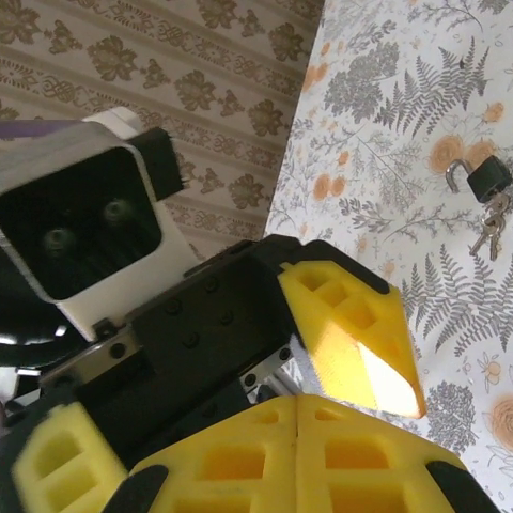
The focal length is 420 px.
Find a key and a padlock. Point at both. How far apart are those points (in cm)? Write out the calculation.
Key: pixel (493, 224), depth ≈ 35.8 cm
Padlock: pixel (491, 179), depth ≈ 35.4 cm
Gap across the image ≈ 3.9 cm
Depth gap = 35.8 - 35.4 = 0.4 cm
Straight-line distance = sqrt(gap across the image^2 + depth gap^2) = sqrt(3.9^2 + 0.4^2) = 3.9 cm
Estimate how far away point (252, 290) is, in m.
0.168
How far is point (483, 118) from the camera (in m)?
0.386
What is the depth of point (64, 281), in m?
0.130
